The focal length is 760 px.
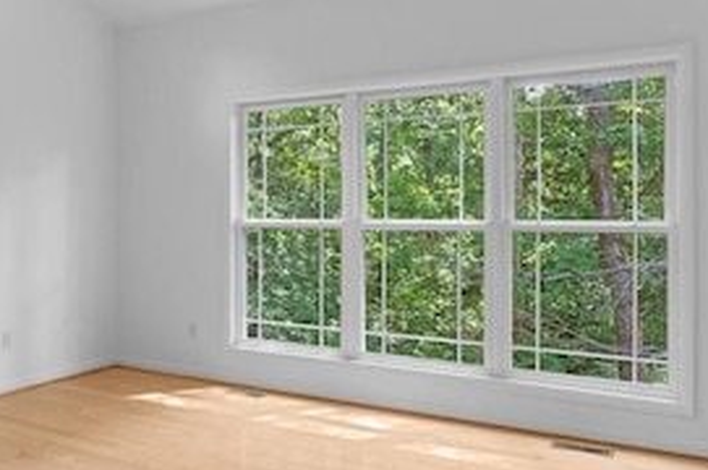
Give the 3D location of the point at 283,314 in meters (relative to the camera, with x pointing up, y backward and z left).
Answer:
(-0.54, -5.25, 0.51)

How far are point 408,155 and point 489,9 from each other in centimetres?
96

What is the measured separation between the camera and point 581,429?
4345 mm

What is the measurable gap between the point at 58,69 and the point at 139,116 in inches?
28.2

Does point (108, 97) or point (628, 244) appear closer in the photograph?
point (628, 244)

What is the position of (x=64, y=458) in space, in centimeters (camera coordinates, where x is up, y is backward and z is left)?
(-109, -352, 141)

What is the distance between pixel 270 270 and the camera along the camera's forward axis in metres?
5.27

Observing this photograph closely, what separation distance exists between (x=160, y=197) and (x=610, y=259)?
2.93 metres

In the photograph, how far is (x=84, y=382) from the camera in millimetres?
5009

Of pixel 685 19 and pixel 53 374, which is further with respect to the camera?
pixel 53 374

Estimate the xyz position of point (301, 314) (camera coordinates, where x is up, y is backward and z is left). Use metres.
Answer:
(-0.53, -5.18, 0.38)

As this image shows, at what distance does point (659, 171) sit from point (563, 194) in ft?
1.51

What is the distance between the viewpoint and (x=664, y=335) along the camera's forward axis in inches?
170

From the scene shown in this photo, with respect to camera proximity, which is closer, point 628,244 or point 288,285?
point 628,244

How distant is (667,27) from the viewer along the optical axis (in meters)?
4.12

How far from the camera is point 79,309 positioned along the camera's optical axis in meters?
5.25

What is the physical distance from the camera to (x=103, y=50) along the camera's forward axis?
542 centimetres

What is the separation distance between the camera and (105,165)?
5478 mm

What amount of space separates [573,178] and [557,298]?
26.0 inches

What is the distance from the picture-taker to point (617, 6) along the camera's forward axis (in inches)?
166

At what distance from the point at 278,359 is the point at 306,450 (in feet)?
4.01
